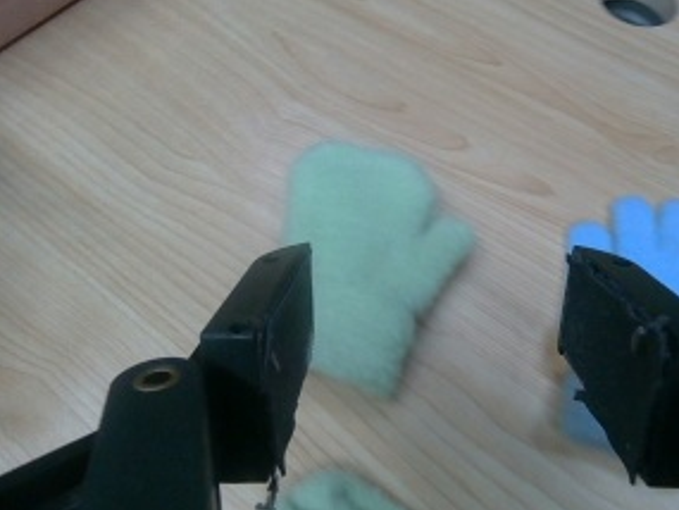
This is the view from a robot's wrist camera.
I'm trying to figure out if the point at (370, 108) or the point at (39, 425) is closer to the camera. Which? The point at (39, 425)
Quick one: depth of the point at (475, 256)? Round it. 0.24 m
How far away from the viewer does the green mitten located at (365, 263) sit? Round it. 0.22 m
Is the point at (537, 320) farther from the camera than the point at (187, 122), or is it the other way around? The point at (187, 122)
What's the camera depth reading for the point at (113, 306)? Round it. 0.24 m
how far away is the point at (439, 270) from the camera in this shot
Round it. 0.22 m
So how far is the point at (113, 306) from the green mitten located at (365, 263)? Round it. 0.12 m
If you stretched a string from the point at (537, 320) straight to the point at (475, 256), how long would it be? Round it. 0.04 m
